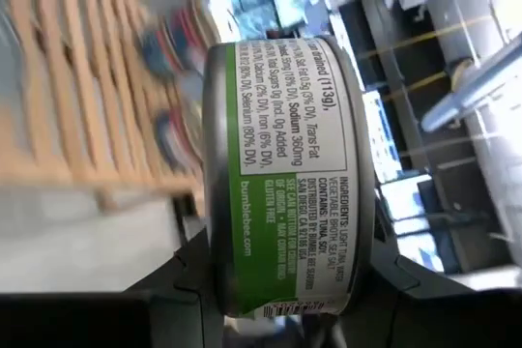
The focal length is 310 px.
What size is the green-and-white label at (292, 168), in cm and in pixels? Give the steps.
Physical span ≈ 6.7 cm
Edges: (288, 40), (297, 312)
Span in the image = √((297 − 288)² + (312 − 40)²) = 272 px
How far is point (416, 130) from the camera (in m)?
3.66
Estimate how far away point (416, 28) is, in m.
3.58
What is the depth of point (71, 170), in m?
0.24
